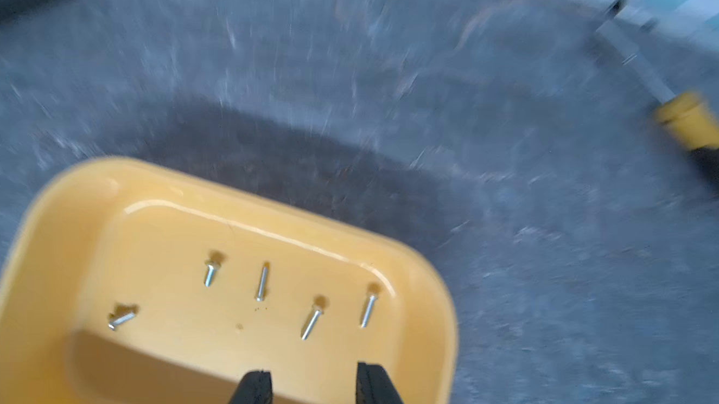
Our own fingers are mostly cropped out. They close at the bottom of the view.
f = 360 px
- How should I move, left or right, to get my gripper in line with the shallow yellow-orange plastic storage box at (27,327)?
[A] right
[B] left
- [B]
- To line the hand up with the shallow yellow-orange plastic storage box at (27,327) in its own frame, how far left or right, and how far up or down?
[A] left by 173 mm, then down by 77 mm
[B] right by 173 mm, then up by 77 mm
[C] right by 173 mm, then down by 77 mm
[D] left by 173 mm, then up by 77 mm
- [A]
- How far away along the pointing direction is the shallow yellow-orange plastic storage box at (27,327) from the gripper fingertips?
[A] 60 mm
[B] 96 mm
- [B]
